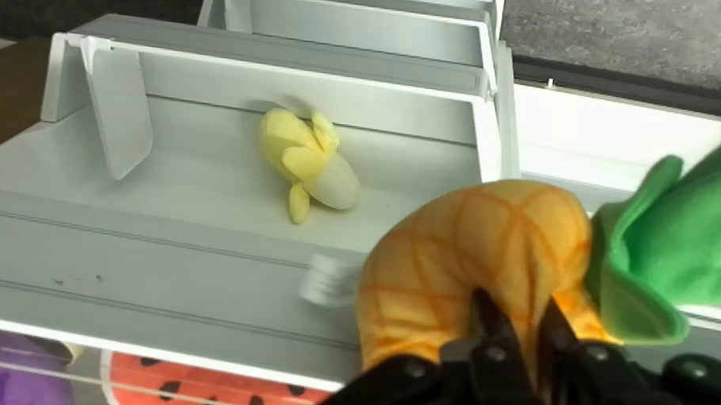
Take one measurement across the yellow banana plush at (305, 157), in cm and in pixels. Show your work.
Real size ≈ 10.7 cm
Edges: (285, 110), (327, 206)
Size in pixels = √((327 − 285)² + (206 − 110)²) = 105 px
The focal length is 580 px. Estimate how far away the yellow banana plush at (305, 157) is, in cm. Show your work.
Distance = focal length × real size / size in pixels = 580 × 10.7 / 105 = 59.1 cm
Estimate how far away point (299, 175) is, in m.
0.597
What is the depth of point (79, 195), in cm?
59.6
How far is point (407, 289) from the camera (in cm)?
17.3
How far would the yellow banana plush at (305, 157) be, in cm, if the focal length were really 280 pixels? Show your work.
Distance = focal length × real size / size in pixels = 280 × 10.7 / 105 = 28.5 cm
